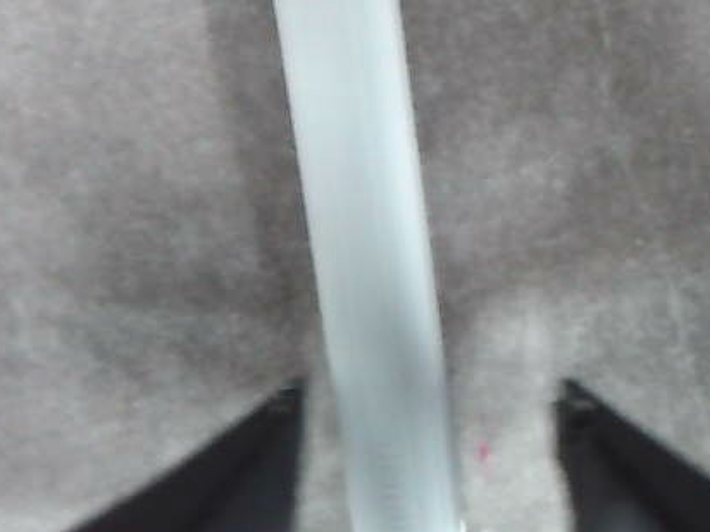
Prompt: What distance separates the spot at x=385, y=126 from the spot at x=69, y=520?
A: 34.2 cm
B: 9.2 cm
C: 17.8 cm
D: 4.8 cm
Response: B

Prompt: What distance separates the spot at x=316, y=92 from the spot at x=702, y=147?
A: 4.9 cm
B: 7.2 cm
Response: B

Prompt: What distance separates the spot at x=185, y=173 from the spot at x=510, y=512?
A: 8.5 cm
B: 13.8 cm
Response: A

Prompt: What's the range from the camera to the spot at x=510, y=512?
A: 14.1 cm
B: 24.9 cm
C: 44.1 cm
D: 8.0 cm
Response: A

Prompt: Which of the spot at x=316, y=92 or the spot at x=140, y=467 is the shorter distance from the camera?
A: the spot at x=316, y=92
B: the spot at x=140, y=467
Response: A

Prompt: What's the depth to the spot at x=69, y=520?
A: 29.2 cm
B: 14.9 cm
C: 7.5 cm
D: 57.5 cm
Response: B

